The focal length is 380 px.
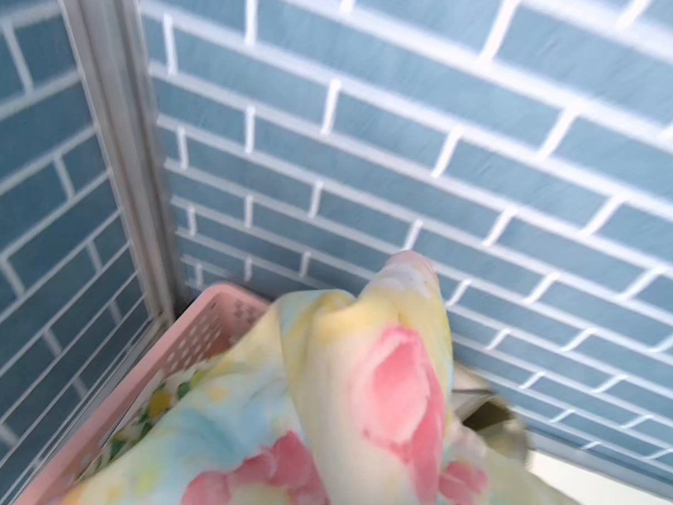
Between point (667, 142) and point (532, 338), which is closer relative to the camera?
point (667, 142)

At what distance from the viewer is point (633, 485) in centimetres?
43.6

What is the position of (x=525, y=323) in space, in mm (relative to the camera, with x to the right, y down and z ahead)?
(181, 64, 339)

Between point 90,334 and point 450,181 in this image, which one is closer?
point 450,181

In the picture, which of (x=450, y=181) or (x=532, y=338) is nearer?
(x=450, y=181)

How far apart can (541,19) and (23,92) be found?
0.34m

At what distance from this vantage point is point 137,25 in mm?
271

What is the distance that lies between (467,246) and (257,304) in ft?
0.75

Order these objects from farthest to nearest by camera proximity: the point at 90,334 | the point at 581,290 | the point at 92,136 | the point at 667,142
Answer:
the point at 90,334 > the point at 92,136 > the point at 581,290 > the point at 667,142

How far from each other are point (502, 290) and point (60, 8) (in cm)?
38.8

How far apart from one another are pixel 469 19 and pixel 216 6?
15.8 centimetres

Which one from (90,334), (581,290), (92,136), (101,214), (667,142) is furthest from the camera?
(90,334)

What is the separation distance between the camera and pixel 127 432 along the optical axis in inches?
13.34

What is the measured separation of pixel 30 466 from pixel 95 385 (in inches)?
3.30

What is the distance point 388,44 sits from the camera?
233 mm

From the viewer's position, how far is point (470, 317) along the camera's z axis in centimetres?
35.5

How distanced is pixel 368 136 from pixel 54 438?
0.44 m

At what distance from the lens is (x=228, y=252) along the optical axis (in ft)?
1.28

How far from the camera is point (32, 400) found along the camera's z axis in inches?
14.95

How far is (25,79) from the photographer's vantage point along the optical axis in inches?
11.15

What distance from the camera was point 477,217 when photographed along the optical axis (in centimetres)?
28.7

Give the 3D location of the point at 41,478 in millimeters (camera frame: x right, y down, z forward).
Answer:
(-213, 154, 295)

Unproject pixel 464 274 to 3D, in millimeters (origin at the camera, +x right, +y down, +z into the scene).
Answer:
(115, 20, 325)
